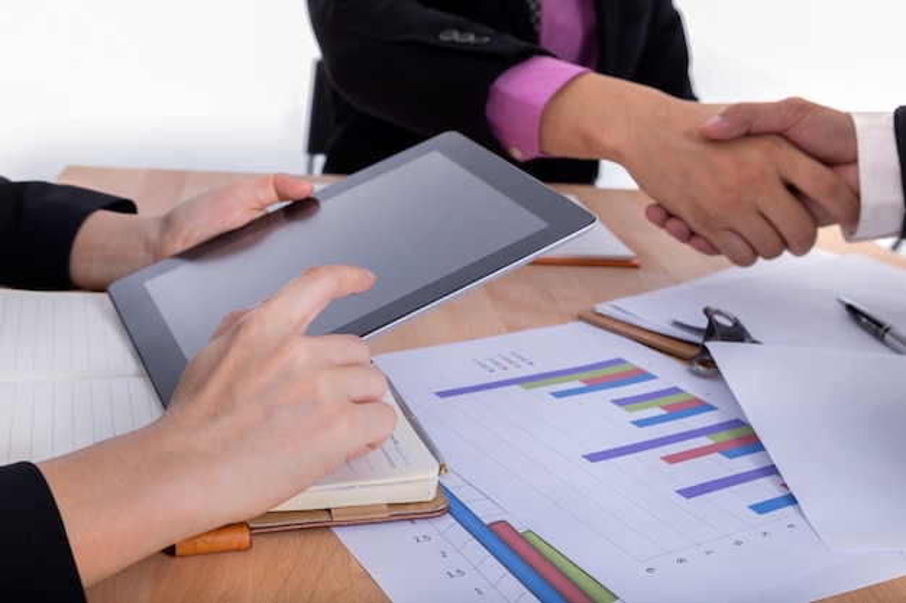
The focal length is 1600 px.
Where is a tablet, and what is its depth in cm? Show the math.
Location: (361, 224)
Endpoints: (122, 315), (573, 203)
Span in the image = sqrt((573 - 122)^2 + (315 - 203)^2) = 465 px
True span ≈ 22.9 cm
Distance from the camera = focal length * true span / span in the image = 1600 * 22.9 / 465 = 78.8 cm
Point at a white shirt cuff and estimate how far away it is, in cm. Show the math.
Location: (877, 177)
Endpoints: (876, 113), (880, 236)
Span in the image = sqrt((880 - 876)^2 + (236 - 113)^2) = 123 px
True span ≈ 7.2 cm
Distance from the camera = focal length * true span / span in the image = 1600 * 7.2 / 123 = 93.7 cm
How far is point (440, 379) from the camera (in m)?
0.79
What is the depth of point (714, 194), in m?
0.97
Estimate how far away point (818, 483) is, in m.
0.71
